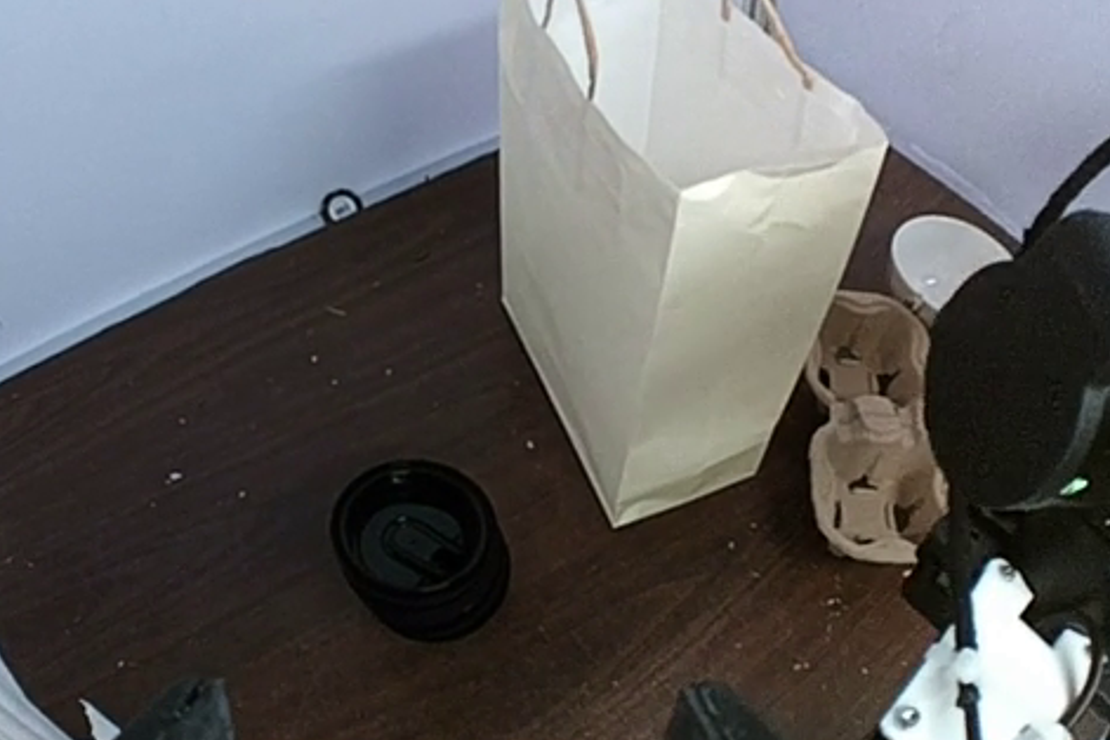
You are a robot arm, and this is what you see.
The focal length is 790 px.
Q: With respect to the picture, does the black lid head down or up to reach the small white bowl at (936,253)?
A: up
Q: Seen in the photo, is the bag at (748,189) positioned left or right of the black lid?
A: right
Q: which way should the small white bowl at (936,253) move sideways to be horizontally centered in the image? one word please.
A: left
Q: From what you can see, is the black lid too wide to fit between fingers opened to 5 centimetres? Reply YES or NO.
A: YES
Q: Should the black lid go down or up in the frame in order to reach the bag at (748,189)?
A: up
Q: Is the bag at (748,189) supposed to come closer to the camera or go farther from the camera to get to the small white bowl at (936,253)?
A: farther
